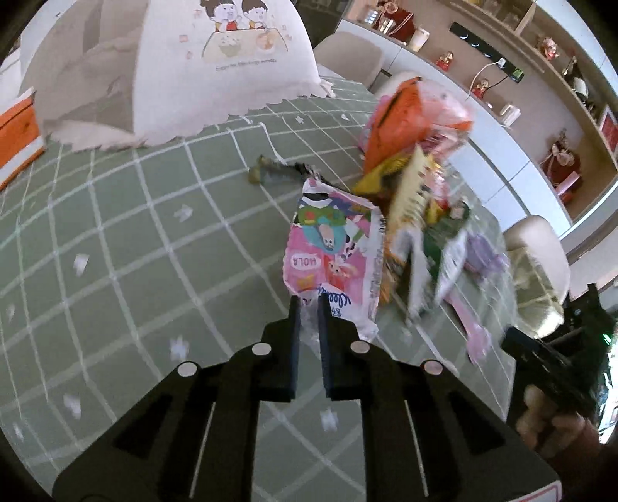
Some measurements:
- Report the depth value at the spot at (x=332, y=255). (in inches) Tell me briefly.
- About 5.9 inches from the camera.
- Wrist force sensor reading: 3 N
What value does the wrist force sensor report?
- 3 N
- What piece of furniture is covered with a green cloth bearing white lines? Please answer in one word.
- Table
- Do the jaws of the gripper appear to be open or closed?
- Nearly closed
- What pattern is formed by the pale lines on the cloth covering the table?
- A grid or checked pattern
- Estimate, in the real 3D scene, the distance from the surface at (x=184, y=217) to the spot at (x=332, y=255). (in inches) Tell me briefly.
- Best guess: 4.7 inches.
